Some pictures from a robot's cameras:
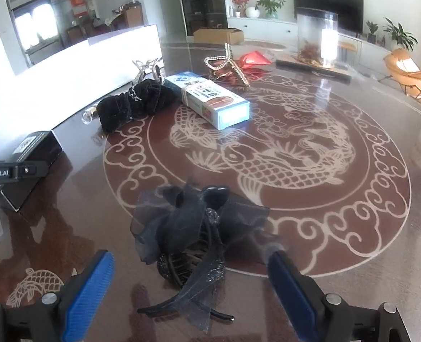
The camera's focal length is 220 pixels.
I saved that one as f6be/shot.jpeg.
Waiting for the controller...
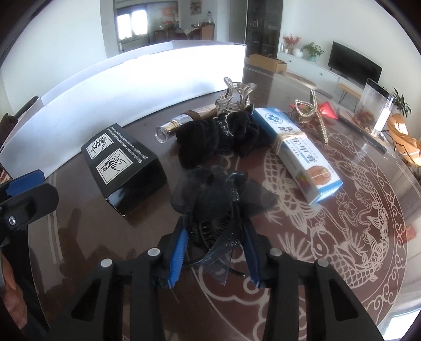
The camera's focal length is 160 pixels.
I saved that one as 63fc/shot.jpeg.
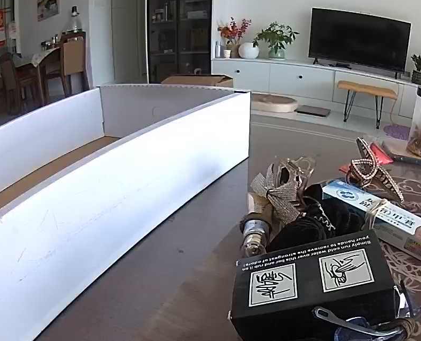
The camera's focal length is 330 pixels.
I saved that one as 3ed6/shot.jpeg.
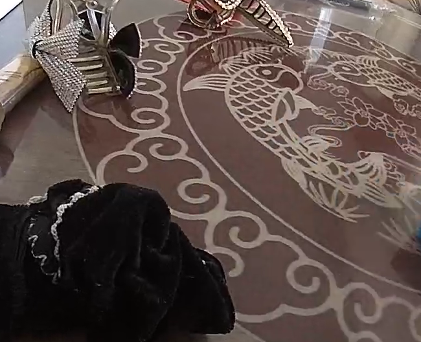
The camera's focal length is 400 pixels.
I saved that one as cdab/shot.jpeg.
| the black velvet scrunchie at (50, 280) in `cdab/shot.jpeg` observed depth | 9.4 centimeters |
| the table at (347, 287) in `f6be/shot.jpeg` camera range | 10.4 centimeters |
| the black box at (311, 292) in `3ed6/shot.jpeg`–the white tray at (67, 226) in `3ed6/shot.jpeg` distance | 17.8 centimeters |
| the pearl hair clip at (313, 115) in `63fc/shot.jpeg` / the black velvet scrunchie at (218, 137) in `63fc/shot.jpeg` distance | 16.0 centimeters |
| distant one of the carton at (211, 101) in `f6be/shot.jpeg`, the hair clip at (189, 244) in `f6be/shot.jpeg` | The carton |
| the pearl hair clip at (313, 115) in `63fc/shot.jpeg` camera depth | 19.5 centimeters |
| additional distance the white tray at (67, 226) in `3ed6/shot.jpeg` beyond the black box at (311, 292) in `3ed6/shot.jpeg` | 5.5 centimeters |
